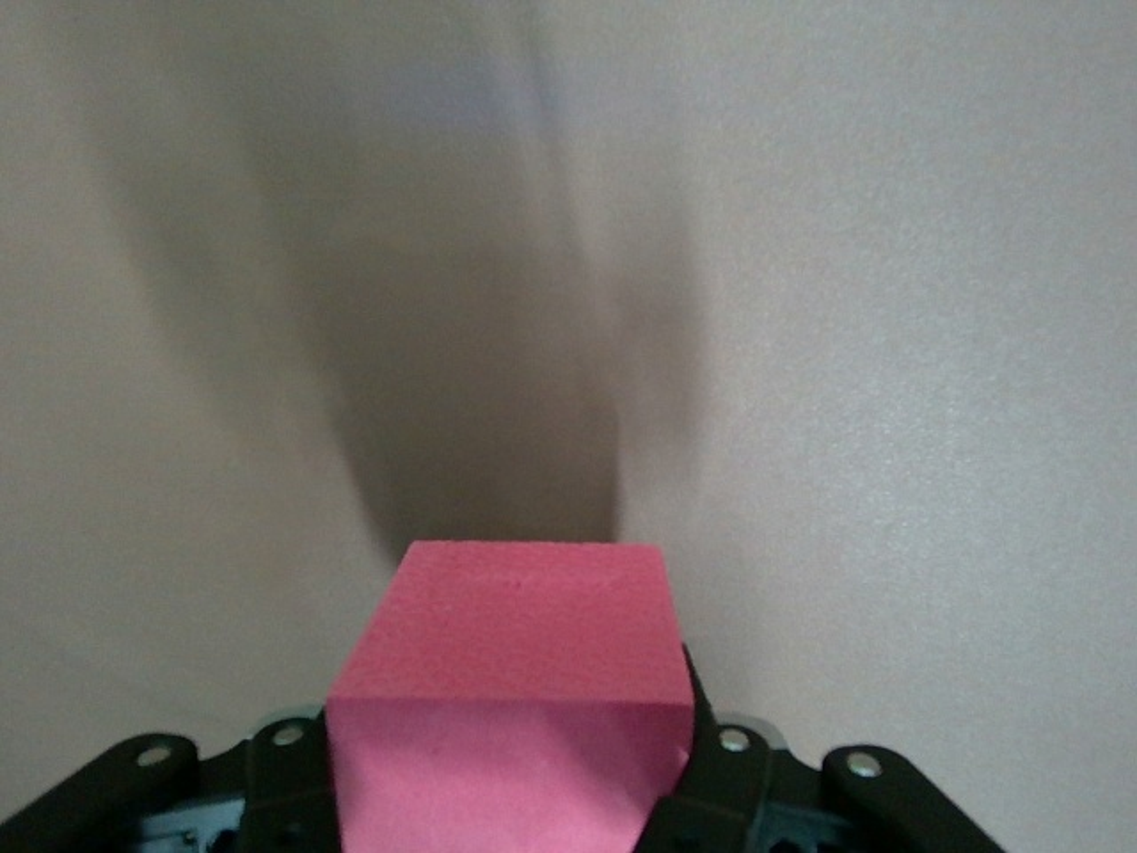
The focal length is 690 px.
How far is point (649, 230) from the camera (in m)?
0.164
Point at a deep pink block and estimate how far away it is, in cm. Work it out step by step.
Location: (510, 706)
Endpoints: (329, 697), (691, 697)
Apparent size = 691 - 329 = 362 px
Real size: about 5.5 cm
Depth = focal length * real size / apparent size = 690 * 5.5 / 362 = 10.5 cm
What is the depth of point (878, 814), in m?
0.094
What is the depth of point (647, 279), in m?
0.169
